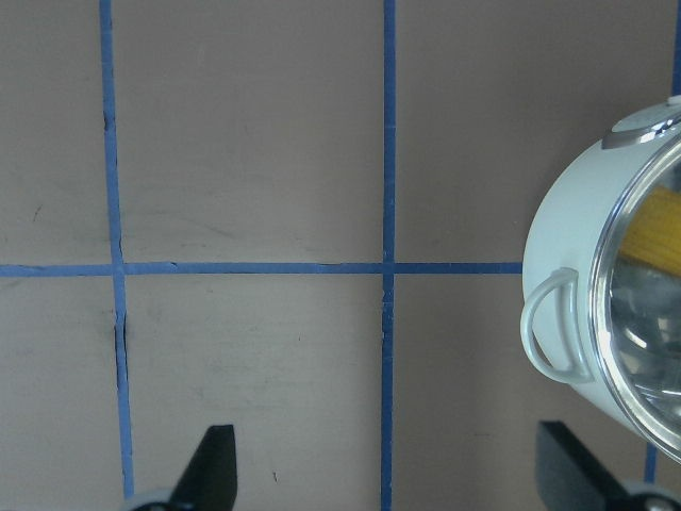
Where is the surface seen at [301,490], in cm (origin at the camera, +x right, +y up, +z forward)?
(-4.0, -21.7, 45.3)

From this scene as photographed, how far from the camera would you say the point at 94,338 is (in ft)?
1.453

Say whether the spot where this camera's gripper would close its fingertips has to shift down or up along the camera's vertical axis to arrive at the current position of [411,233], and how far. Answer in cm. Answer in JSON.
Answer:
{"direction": "up", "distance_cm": 7.7}

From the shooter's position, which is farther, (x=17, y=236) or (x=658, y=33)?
(x=17, y=236)

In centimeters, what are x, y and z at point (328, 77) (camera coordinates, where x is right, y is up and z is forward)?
(-1.4, 15.0, 41.5)

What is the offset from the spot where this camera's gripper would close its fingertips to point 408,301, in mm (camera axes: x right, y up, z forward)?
(43, 17, 273)

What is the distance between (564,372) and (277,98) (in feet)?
1.001

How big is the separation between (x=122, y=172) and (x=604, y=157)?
1.252 ft

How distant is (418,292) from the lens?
43.2 cm

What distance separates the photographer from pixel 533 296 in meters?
0.311

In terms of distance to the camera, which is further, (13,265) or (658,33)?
(13,265)

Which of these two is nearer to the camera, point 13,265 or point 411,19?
point 411,19

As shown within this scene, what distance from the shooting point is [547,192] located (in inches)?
16.56

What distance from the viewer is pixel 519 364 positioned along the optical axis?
436 mm

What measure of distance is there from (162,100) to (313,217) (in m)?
0.163

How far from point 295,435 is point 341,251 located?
0.570 ft

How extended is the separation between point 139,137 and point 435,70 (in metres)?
0.259

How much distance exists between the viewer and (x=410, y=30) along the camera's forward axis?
16.14 inches

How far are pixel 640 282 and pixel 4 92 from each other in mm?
553

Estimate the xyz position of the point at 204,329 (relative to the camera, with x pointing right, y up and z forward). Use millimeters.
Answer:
(-125, -67, 440)

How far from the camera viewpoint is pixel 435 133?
418mm

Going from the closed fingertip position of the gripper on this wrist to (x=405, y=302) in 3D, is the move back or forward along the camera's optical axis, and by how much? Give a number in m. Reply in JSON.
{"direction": "forward", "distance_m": 0.273}

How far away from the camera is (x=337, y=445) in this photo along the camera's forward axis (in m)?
0.448

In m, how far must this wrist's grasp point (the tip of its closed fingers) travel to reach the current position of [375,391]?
0.289

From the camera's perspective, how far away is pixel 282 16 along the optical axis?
41.1 cm
